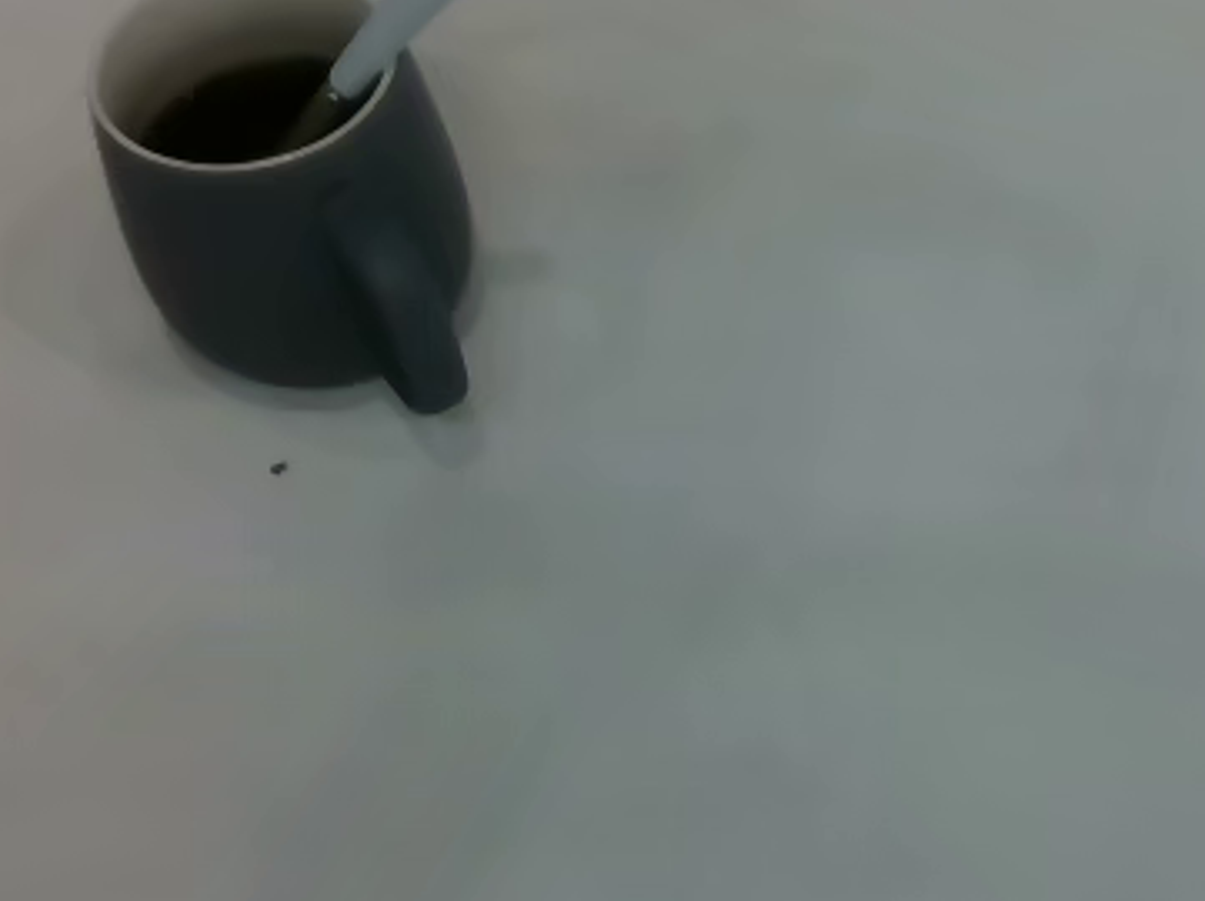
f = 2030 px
- How wide does the handle at pixel (408, 315) measure? Answer in cm.
- 2.4 cm
- The handle at pixel (408, 315) — how long is it? Answer in cm.
- 6.4 cm
- How far from the camera would you say the cup is? Answer in cm.
- 53.9 cm
- Estimate depth: the handle at pixel (408, 315). Answer in cm.
- 54.9 cm
